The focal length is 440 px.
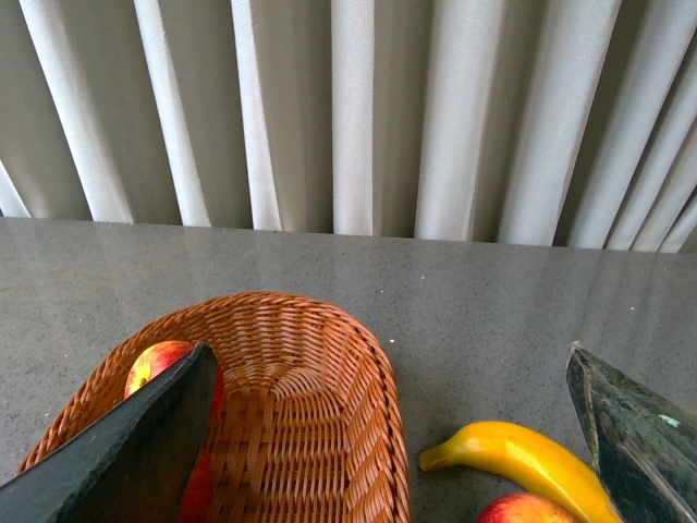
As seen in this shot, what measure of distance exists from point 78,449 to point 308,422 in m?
0.310

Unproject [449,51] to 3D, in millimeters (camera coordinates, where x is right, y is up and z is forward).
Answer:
(126, 269, 537)

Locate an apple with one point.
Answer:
[522,510]

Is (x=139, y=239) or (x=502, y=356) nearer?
(x=502, y=356)

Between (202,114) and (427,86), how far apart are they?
320mm

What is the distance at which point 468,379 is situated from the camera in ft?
1.405

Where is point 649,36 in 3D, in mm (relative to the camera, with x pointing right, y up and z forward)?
(357, 274, 509)

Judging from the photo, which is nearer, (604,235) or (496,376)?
(496,376)

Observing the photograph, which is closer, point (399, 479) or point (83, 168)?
point (399, 479)

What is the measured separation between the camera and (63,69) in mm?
580

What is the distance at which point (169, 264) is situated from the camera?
622 mm

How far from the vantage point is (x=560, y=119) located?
1.845 feet

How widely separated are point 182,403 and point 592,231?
0.701 metres

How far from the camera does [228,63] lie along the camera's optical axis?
60.0 centimetres

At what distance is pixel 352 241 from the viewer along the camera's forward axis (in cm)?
68.1

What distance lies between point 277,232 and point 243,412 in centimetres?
38.1

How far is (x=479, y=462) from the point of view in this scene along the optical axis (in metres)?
0.333

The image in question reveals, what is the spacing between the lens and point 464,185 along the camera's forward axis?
2.046 feet

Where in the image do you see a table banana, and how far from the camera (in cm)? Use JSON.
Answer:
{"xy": [522, 463], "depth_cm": 31.9}
